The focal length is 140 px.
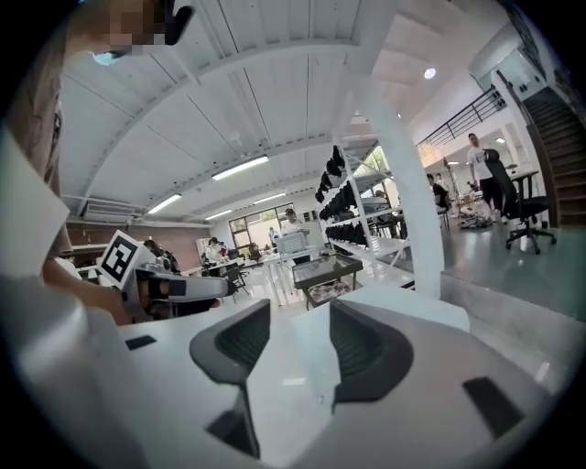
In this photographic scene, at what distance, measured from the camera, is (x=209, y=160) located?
7.988 feet

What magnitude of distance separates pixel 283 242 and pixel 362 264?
4.053 feet

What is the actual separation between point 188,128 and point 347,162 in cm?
231.3

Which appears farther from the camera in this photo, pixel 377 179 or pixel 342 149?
pixel 377 179

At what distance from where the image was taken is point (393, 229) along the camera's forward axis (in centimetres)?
290.0

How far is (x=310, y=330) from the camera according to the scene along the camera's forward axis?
508 millimetres

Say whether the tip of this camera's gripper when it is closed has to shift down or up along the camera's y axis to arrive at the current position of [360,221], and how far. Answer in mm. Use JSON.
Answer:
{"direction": "up", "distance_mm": 158}

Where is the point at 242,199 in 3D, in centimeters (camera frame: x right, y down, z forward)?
(-184.2, -111.4, 450.2)

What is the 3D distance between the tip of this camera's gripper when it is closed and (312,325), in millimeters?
564

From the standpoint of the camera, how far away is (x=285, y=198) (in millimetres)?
4703

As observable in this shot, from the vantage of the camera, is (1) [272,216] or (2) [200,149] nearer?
(2) [200,149]

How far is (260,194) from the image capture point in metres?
4.50

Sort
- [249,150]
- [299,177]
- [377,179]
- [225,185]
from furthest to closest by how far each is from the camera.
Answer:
[299,177] > [225,185] > [249,150] > [377,179]

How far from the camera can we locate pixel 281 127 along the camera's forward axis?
7.095ft

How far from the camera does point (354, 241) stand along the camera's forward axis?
4.610 ft

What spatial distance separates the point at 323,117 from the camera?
2102 millimetres

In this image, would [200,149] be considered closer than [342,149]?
No

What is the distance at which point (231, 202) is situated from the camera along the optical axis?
176.83 inches

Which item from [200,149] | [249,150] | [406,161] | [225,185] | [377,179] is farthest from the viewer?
[225,185]

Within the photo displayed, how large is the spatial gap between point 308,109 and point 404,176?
6.150ft

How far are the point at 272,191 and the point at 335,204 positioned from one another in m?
3.20

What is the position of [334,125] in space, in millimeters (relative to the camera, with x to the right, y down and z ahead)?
(736, -2028, 2198)

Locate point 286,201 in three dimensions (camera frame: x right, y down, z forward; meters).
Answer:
(-0.338, -1.062, 4.714)

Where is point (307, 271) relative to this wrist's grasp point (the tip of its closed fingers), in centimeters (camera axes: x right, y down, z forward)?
(11.9, 34.2, 122.6)

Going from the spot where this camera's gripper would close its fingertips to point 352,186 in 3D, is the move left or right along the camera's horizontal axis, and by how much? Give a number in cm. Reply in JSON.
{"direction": "right", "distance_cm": 55.7}

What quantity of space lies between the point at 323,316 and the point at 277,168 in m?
3.81

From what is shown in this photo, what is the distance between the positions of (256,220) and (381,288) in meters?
4.47
